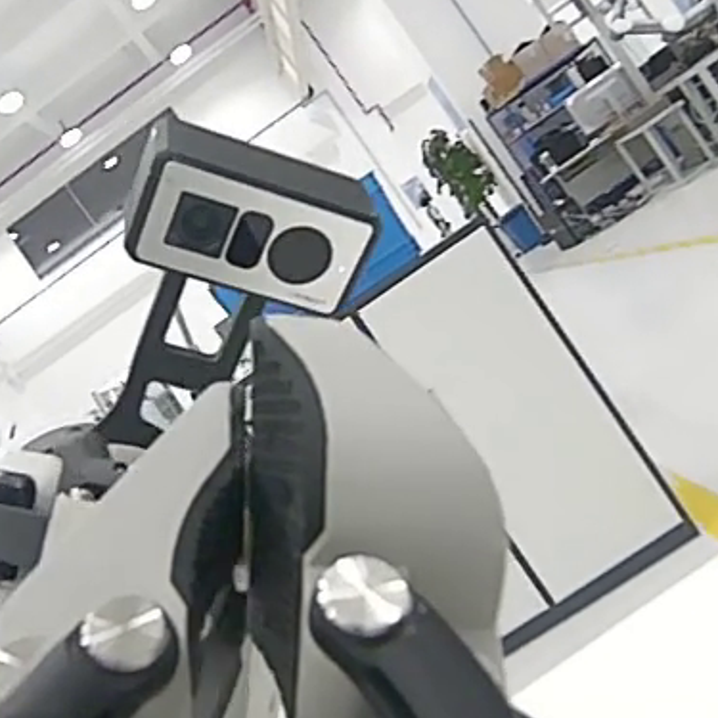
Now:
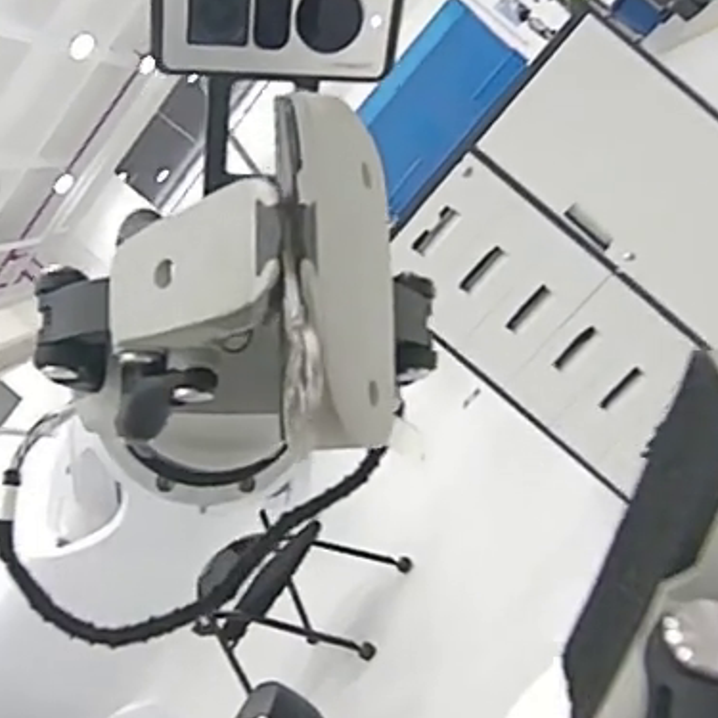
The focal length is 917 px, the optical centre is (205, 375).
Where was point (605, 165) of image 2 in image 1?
[466, 362]
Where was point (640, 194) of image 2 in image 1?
[490, 395]
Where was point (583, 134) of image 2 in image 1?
[453, 329]
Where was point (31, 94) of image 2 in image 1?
out of view
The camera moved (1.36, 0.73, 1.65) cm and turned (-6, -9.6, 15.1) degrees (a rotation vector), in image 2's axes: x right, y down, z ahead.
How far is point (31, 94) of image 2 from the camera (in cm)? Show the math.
In image 1: out of view, so can't triangulate
Depth ≈ 580.3 cm
